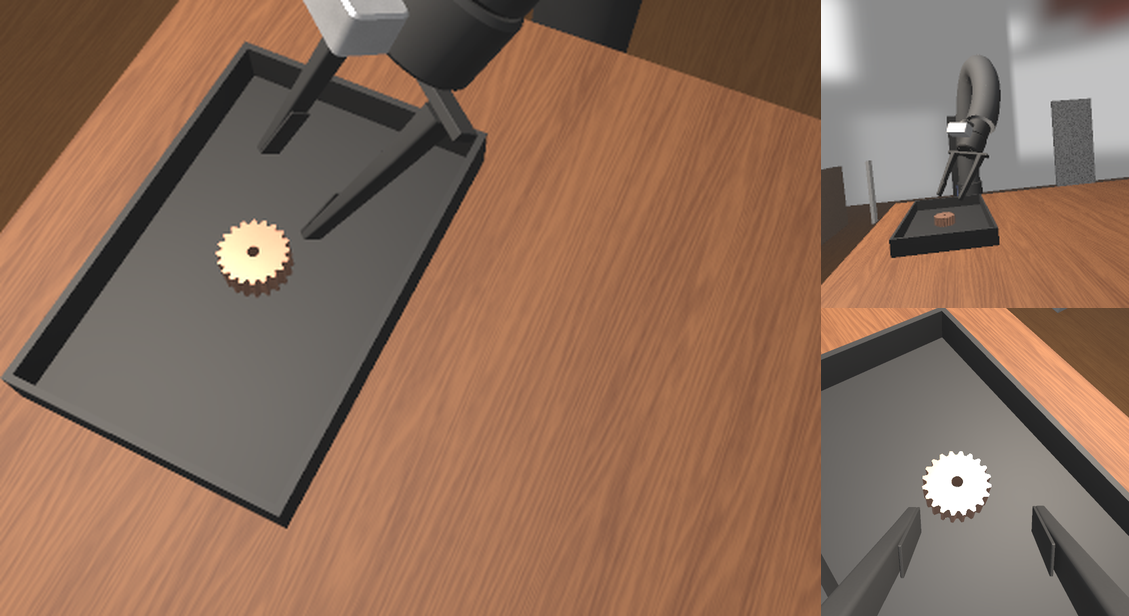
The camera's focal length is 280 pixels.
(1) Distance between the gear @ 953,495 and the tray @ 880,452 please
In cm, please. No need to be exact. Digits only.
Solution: 6
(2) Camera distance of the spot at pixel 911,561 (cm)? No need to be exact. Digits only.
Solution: 17
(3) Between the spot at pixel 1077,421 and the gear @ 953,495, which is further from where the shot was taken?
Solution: spot at pixel 1077,421
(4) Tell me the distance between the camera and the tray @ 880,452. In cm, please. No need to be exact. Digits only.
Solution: 19
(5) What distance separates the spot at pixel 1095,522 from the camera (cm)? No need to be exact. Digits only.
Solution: 19
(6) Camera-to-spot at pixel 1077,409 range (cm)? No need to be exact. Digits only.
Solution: 23
